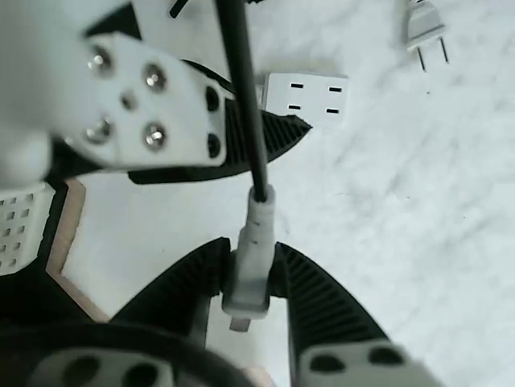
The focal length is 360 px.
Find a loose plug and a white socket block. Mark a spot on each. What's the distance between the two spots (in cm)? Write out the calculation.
Loose plug: at (422, 24), depth ≈ 20.2 cm
White socket block: at (306, 96), depth ≈ 21.4 cm
Difference across the image ≈ 7.2 cm
Depth difference = 21.4 - 20.2 = 1.2 cm
Distance = sqrt(difference across the image^2 + depth difference^2) = sqrt(7.2^2 + 1.2^2) = 7.3 cm
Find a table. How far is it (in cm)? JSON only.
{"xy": [451, 202], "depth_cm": 23.1}
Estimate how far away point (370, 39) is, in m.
0.214
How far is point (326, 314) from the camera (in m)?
0.091
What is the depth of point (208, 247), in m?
0.122
